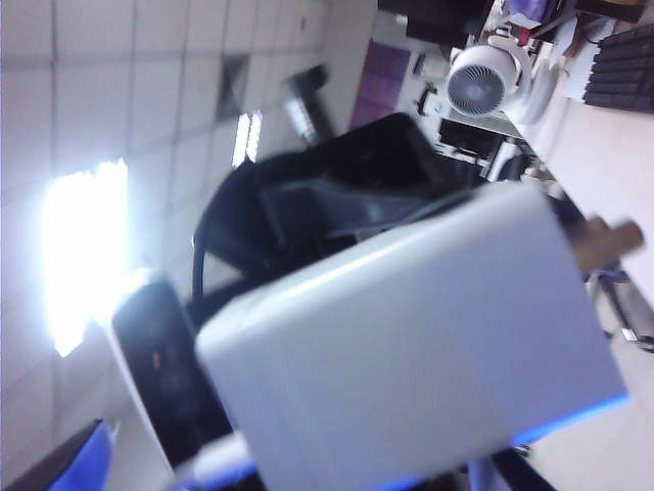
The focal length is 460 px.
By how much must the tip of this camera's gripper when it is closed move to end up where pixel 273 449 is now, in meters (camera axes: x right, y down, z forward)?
(-0.002, 0.001, -0.010)

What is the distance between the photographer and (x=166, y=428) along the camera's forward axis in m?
0.154

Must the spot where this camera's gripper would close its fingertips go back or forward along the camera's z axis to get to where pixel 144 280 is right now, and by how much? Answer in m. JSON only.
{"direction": "forward", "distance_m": 0.068}

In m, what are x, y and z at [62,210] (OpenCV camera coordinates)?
(-1.545, -0.194, 2.672)

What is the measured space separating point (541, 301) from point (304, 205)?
9.4cm

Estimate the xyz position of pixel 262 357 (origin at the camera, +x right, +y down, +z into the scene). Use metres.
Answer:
(-0.013, 0.020, 0.083)

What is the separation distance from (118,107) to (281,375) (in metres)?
3.178

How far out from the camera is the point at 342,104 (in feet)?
21.286

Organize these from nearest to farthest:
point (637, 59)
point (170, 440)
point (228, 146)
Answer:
point (170, 440)
point (637, 59)
point (228, 146)

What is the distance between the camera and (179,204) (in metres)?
3.929

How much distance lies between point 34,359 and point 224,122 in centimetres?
244.7

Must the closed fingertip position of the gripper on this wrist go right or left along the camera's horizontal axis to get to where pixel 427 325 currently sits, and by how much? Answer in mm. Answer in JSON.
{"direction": "right", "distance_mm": 25}

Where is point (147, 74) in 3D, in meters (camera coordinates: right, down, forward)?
(-1.199, -1.099, 3.025)

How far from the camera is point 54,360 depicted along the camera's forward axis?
2.956 metres

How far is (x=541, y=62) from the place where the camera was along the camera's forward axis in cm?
152.3

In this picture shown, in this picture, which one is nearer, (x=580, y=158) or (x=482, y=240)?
(x=482, y=240)

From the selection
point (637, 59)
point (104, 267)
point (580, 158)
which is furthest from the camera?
point (104, 267)

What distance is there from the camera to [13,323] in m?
2.537

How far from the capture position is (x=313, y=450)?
0.278ft

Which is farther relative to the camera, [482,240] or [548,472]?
[548,472]

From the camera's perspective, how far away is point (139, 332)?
0.511ft

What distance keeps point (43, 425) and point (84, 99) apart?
2.102 meters

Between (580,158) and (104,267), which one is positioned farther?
(104,267)

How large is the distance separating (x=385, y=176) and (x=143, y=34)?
3199 millimetres

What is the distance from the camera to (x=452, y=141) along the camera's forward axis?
4.888 metres

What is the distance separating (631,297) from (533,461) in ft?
3.459

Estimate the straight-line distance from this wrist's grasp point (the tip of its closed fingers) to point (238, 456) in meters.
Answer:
0.015
